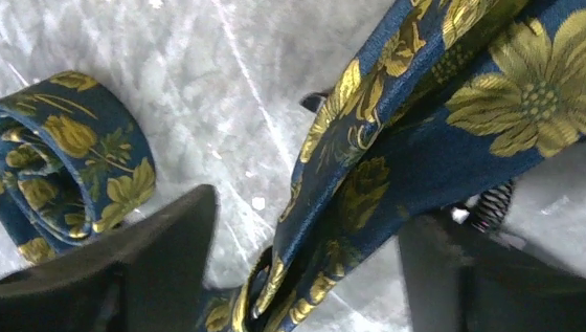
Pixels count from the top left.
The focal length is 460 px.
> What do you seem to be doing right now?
I seem to be handling a piece of patterned fabric, though the exact goal isn't clear.
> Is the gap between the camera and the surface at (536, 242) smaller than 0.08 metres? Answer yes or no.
no
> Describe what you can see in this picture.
Dark blue fabric with a gold floral pattern lies across a scuffed grey surface, with a rolled-up piece of similar fabric at the left and blurry dark gripper fingers at the bottom.
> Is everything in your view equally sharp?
No, the dark shapes along the bottom edge are blurry, while most of the rest is fairly clear.
